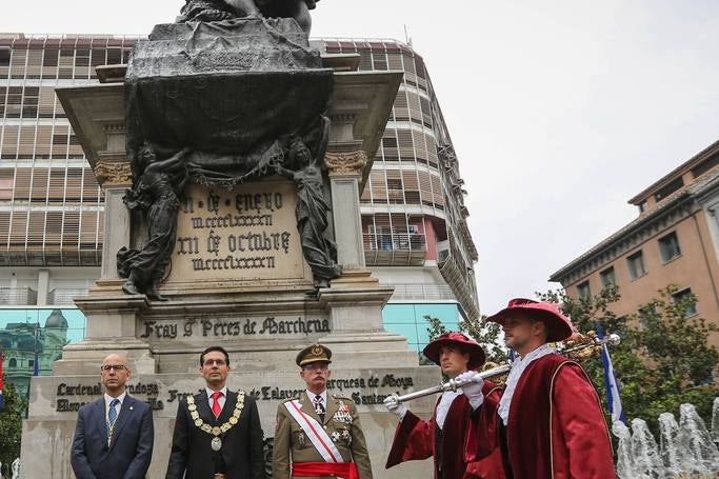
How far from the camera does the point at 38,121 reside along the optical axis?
41123 mm

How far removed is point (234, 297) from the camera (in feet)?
23.1

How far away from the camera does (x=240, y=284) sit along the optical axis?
721 centimetres

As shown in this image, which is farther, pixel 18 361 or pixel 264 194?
pixel 18 361

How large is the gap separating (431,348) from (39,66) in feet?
148

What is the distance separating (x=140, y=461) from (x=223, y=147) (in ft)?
13.7

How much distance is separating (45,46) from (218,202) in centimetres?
4285

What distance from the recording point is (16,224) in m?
38.0

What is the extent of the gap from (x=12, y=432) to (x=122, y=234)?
23382mm

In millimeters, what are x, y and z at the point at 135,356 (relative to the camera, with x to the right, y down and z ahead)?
(-2224, 1148, 6337)

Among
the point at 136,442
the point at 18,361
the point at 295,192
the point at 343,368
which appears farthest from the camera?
the point at 18,361

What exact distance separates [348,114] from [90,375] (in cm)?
430

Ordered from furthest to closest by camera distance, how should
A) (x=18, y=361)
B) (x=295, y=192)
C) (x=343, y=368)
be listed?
(x=18, y=361) > (x=295, y=192) > (x=343, y=368)

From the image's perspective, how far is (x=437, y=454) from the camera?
4979mm

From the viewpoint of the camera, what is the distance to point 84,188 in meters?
39.9

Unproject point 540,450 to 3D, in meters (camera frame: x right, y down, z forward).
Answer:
(0.97, 1.17, 3.93)

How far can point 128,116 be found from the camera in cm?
760

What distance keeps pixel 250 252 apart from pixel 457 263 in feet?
132

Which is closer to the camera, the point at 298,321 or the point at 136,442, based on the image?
the point at 136,442

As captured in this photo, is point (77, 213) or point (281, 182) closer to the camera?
point (281, 182)

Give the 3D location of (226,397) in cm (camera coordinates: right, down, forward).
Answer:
(-98, 115, 477)

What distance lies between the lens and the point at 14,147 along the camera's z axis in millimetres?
40022

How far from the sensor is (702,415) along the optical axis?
812 inches
